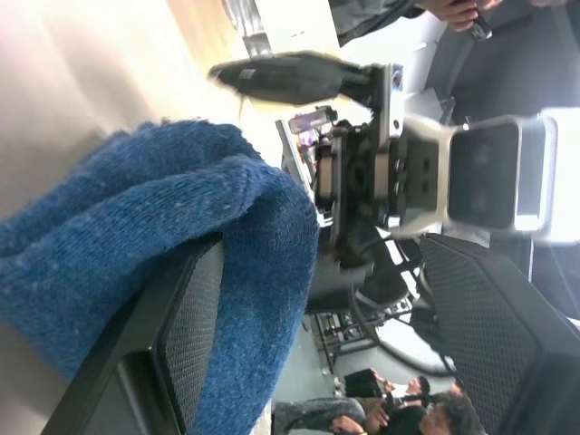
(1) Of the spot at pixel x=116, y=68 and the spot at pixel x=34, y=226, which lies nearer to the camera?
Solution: the spot at pixel x=34, y=226
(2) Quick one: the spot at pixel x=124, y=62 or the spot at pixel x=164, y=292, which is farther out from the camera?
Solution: the spot at pixel x=124, y=62
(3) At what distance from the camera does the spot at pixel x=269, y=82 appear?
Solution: 15.6 centimeters
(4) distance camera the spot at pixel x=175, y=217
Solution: 7.4 centimeters
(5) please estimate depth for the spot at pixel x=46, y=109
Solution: 9.0 centimeters
